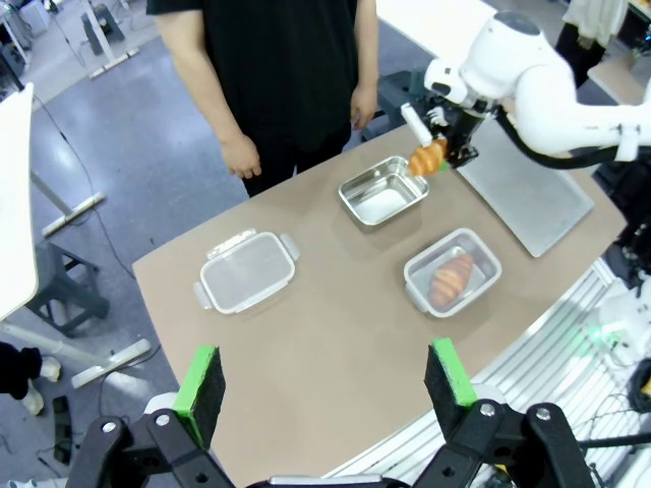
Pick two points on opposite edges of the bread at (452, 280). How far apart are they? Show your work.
Physical span ≈ 7.1 cm
Opposite edges: (439, 267), (463, 291)
Apparent span = √((463 − 439)² + (291 − 267)²) = 34 px
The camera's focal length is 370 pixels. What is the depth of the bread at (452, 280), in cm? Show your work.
Distance = focal length × physical span / apparent span = 370 × 7.1 / 34 = 77.3 cm
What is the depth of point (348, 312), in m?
0.73
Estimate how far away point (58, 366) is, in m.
1.48
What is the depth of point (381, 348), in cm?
69.9
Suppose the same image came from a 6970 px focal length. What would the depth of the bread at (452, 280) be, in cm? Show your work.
Distance = focal length × physical span / apparent span = 6970 × 7.1 / 34 = 1455.5 cm
